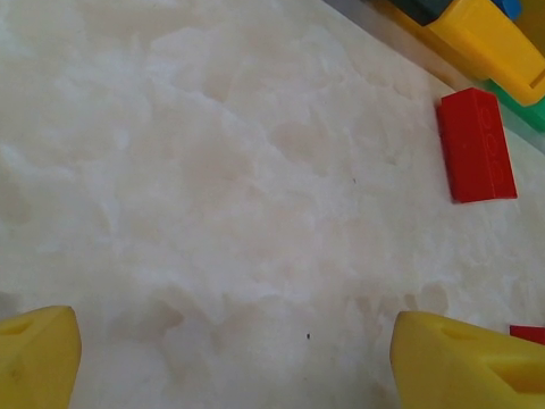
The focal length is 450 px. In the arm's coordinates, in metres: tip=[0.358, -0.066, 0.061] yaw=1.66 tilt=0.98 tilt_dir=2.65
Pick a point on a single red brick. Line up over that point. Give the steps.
Single red brick: pixel (477, 145)
Spot straight below the gripper: (132, 325)
Error right in the image ≈ 0.187 m
Error up in the image ≈ 0.093 m
Image right, in the arm's axes = (cos(yaw), sin(yaw)) = (cos(1.66), sin(1.66)) = (-0.089, 0.996)
Image up, in the arm's axes = (-sin(yaw), cos(yaw)) = (-0.996, -0.089)
Move = error right * image right + error up * image up = 0.187 * (-0.089, 0.996) + 0.093 * (-0.996, -0.089) = (-0.109, 0.178) m
Goal = tip + move = (0.358, -0.066) + (-0.109, 0.178) = (0.249, 0.112) m
Length of the move = sqrt((-0.109)^2 + 0.178^2) = 0.209 m
Lined up already (within 0.02 m)? 0.209 >= 0.02, so no
